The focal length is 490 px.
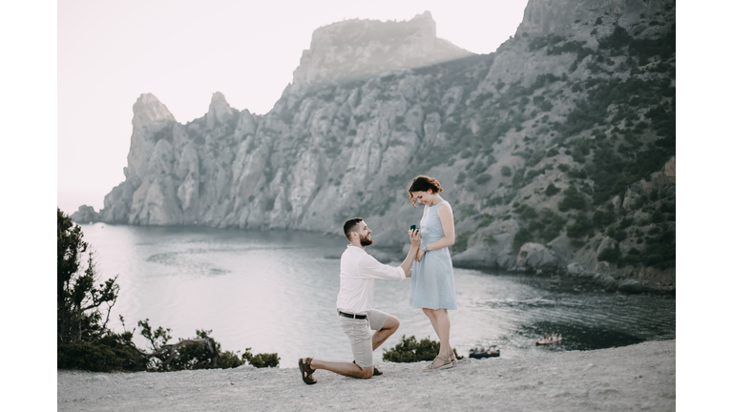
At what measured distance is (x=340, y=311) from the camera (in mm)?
4965

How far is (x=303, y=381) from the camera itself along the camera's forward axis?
17.9 feet

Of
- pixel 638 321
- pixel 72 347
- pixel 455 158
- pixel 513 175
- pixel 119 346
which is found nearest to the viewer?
pixel 72 347

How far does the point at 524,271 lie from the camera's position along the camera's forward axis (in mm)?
43938

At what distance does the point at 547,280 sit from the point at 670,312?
9.90 meters

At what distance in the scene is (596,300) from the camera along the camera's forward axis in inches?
1319

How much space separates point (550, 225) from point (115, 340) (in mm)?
42081

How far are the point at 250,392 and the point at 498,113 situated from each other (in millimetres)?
72901

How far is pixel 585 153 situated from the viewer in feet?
164

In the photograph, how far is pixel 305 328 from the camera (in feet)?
105

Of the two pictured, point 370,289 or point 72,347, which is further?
point 72,347

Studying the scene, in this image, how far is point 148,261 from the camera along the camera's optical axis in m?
54.7

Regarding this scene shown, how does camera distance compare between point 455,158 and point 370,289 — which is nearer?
point 370,289

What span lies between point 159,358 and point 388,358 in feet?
16.2

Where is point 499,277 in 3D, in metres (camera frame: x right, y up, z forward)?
(11.66, -6.22, 42.59)

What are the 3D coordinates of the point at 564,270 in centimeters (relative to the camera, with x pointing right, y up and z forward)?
(1694, -551, 4162)

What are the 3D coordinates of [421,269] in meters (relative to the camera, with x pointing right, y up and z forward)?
(0.58, -0.67, 5.10)

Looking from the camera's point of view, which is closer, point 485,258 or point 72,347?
point 72,347

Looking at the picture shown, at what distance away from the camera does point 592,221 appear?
141 ft

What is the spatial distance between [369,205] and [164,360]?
229 feet

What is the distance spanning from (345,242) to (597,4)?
166 ft

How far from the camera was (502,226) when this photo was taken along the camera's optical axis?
1944 inches

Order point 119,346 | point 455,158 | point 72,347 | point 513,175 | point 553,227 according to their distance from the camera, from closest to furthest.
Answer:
point 72,347 < point 119,346 < point 553,227 < point 513,175 < point 455,158
